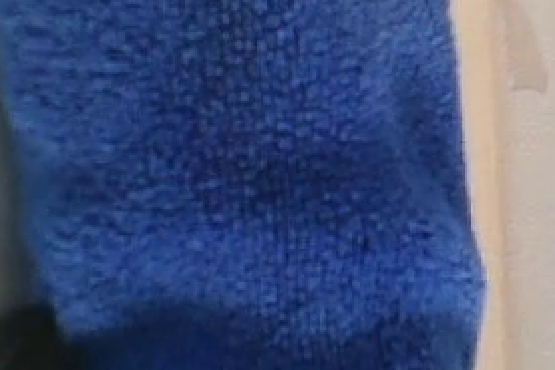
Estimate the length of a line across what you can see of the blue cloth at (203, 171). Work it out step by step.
True size ≈ 5.9 cm
Edge pixels: (20, 194), (460, 141)
Size in pixels = √((460 − 20)² + (194 − 141)²) = 443 px
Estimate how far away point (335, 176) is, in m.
0.114
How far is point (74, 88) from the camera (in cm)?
10.6
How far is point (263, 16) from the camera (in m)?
0.108
